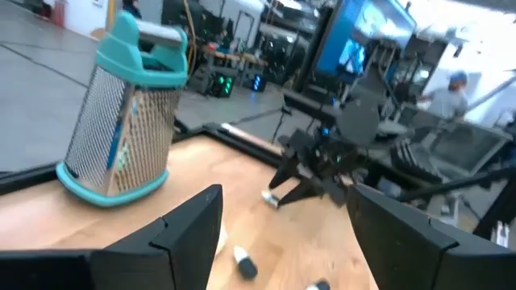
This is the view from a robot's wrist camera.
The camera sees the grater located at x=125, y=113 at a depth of 32.5cm.
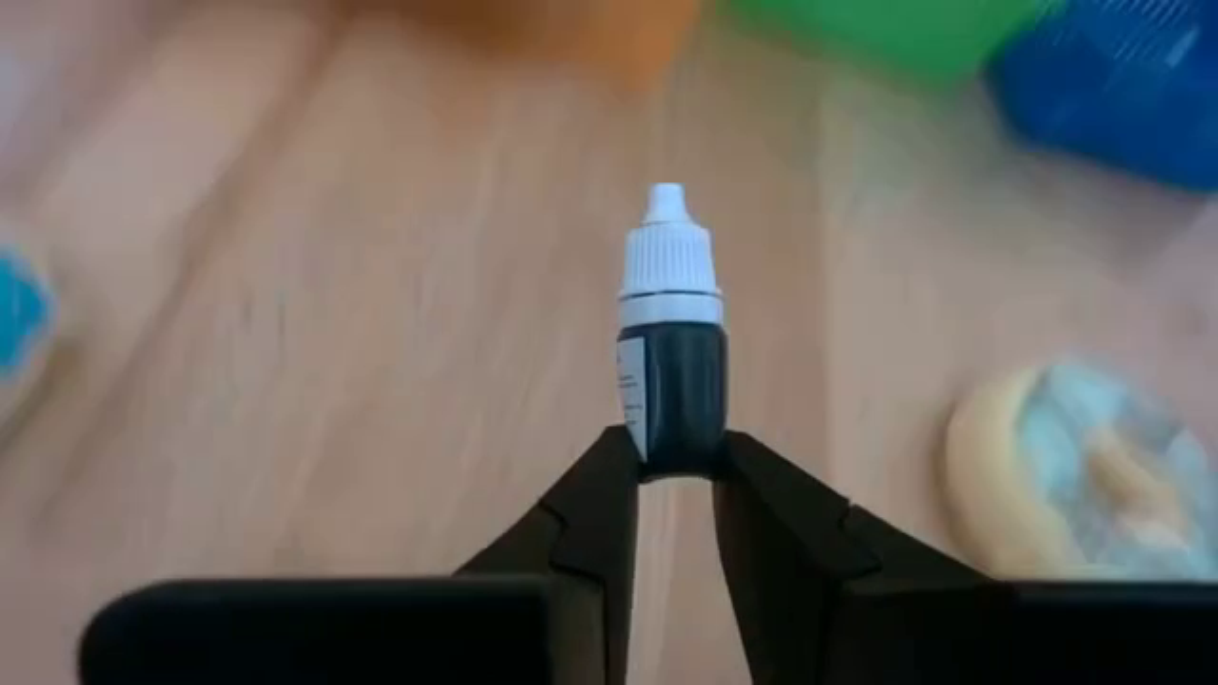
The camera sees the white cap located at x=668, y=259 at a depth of 10.4cm.
